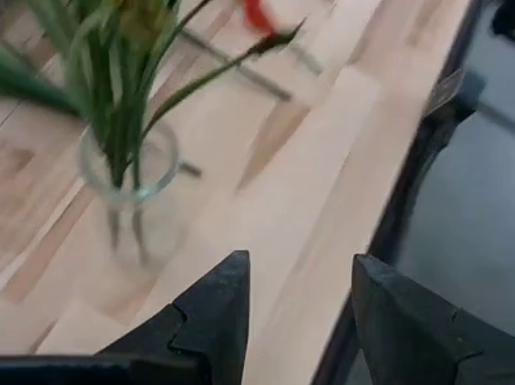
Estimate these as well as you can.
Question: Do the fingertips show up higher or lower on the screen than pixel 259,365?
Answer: Higher.

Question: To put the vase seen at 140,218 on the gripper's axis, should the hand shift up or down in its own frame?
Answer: Down.

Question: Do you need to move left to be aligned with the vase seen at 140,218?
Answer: Yes.

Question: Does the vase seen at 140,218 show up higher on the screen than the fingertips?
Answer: Yes.

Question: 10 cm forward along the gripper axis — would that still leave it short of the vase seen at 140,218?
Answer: Yes.

